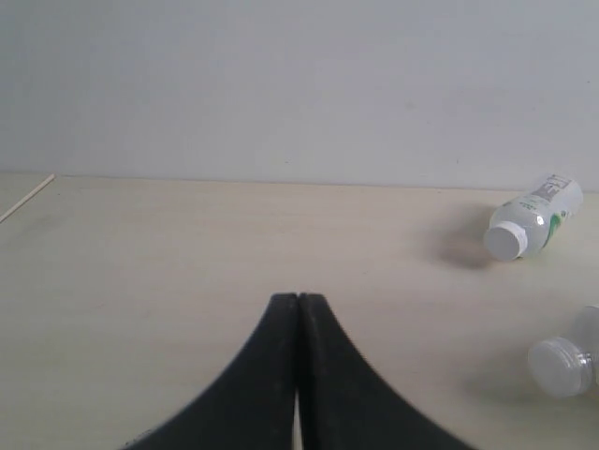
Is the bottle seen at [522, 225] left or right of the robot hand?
Right
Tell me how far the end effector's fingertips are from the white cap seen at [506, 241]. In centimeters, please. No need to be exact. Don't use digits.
Forty-three centimetres
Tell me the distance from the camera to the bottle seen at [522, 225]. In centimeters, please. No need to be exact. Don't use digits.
Fifty centimetres
